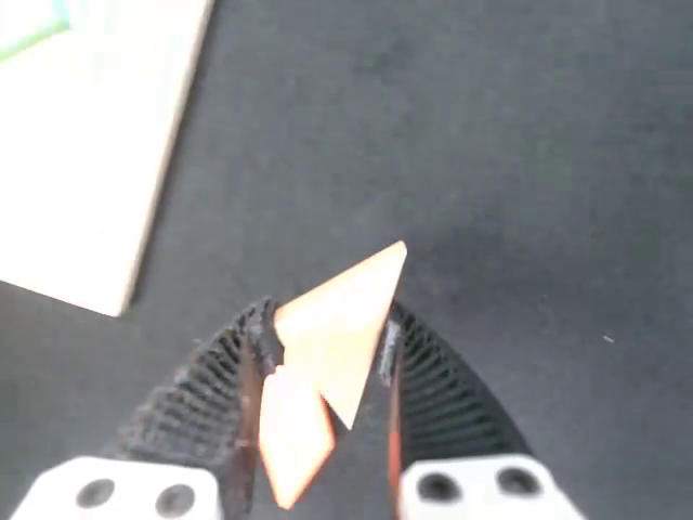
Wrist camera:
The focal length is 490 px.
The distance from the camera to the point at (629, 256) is 18 cm.
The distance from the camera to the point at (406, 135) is 16 cm.
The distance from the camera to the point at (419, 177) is 17 cm.
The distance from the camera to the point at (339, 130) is 16 cm.
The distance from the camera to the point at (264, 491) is 20 cm.
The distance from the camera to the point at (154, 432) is 9 cm.
